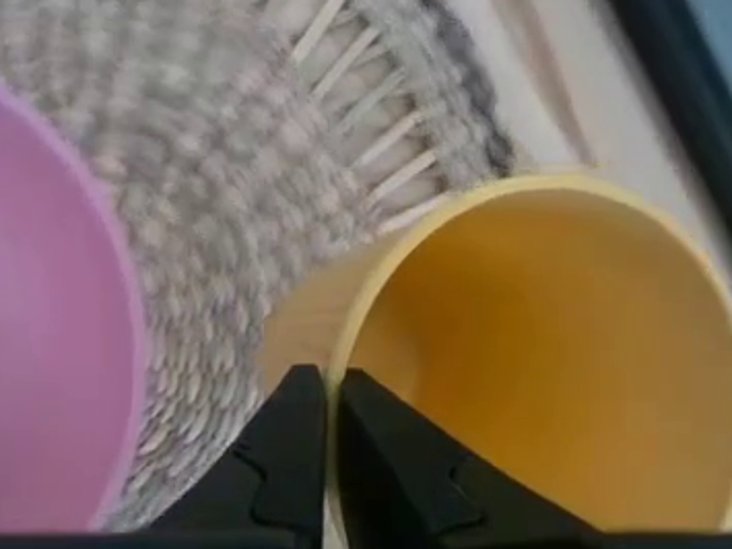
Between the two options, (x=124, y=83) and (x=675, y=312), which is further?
(x=124, y=83)

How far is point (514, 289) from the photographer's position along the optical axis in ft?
0.517

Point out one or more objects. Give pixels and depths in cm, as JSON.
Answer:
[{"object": "yellow cup", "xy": [574, 351], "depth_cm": 15.2}]

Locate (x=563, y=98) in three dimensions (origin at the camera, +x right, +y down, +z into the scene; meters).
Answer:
(0.079, -0.072, 0.289)

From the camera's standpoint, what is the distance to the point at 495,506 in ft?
0.213

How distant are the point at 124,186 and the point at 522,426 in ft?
0.473

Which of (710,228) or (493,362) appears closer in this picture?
(493,362)

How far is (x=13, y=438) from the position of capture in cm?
18.0

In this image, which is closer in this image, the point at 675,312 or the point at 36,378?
the point at 675,312

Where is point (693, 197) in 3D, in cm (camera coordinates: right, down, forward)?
(13.9, -3.3, 31.2)

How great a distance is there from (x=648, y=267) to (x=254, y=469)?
91mm

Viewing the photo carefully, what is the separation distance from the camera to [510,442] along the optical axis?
161 mm

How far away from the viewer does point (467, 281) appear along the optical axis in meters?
0.164

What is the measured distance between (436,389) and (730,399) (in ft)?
0.226

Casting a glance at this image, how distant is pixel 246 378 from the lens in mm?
232

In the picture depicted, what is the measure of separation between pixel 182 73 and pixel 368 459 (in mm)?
182

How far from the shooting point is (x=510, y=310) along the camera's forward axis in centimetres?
16.1

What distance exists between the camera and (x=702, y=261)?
0.408 feet
